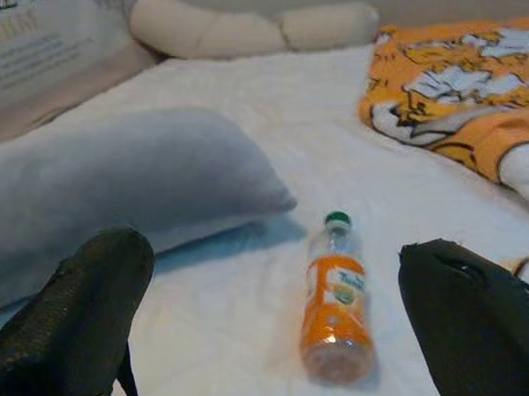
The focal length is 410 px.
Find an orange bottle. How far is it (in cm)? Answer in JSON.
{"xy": [336, 302], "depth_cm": 32.9}
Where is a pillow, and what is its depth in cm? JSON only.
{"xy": [6, 46], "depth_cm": 93.3}
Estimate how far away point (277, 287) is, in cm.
42.0
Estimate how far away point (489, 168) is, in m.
0.500
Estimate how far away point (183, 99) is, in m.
0.964
